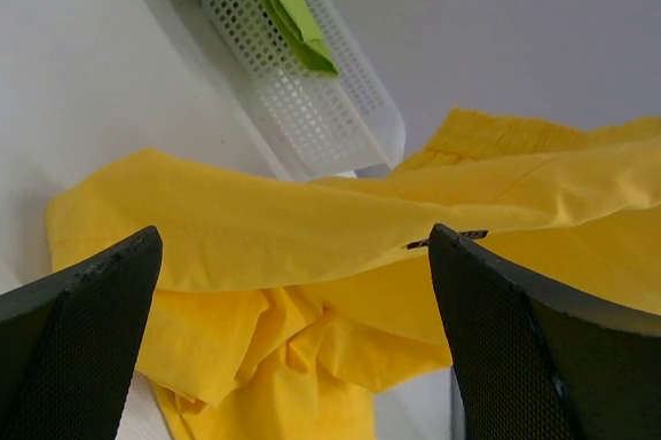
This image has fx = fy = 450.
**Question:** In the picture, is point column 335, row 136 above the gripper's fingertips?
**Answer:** yes

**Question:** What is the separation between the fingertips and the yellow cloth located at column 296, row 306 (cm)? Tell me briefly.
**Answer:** approx 18.7 centimeters

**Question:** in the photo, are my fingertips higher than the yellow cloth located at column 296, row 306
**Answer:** yes

